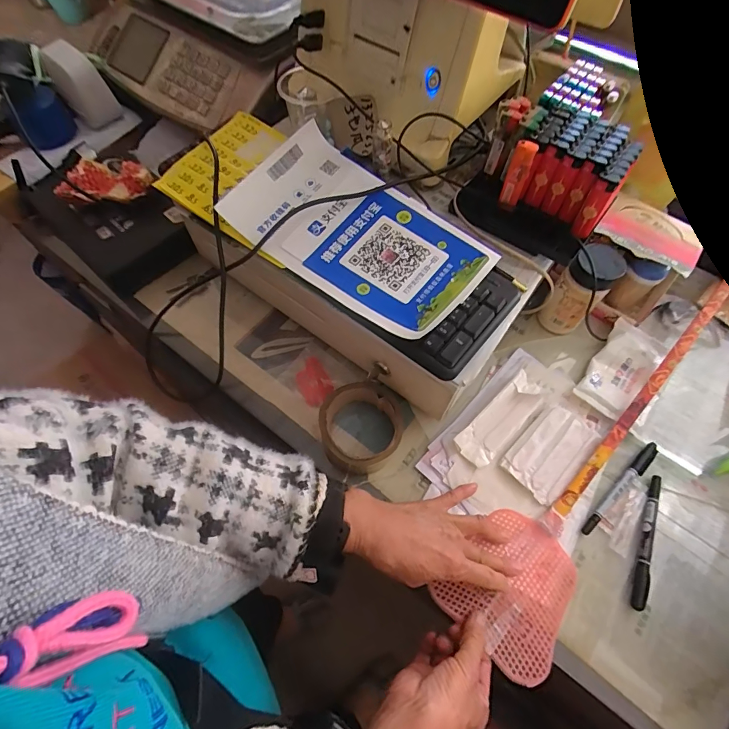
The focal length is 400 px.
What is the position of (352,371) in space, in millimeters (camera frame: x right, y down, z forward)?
(-15, 9, 502)

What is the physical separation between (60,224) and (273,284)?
14.22 inches

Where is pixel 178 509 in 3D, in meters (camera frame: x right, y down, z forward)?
(-0.133, 0.104, 0.290)

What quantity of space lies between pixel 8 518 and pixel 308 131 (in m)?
0.426

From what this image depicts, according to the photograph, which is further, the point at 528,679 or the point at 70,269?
the point at 70,269

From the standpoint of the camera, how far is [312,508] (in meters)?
0.316

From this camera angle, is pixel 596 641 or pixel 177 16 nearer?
pixel 596 641

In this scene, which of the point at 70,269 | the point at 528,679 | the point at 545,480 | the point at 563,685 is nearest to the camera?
the point at 528,679

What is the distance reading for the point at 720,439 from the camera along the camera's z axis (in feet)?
1.546

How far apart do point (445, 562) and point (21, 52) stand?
0.948 m

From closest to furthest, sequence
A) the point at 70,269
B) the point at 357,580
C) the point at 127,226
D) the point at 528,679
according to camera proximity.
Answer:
the point at 528,679, the point at 127,226, the point at 70,269, the point at 357,580

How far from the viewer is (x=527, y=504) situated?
431 mm

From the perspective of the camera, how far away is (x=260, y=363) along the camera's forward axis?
514 millimetres

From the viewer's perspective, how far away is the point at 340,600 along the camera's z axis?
1.033 metres

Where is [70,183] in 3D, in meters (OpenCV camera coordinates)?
(-0.378, -0.233, 0.520)

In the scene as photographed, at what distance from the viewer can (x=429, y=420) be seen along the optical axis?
1.567 feet

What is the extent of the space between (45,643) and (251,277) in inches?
16.08

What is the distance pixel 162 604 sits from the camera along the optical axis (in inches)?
9.26

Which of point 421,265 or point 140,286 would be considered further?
point 140,286

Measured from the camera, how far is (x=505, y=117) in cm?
42.9

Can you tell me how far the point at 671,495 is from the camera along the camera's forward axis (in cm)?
44.3

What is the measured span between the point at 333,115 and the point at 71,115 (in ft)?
1.579

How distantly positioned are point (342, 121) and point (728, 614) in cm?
66.3
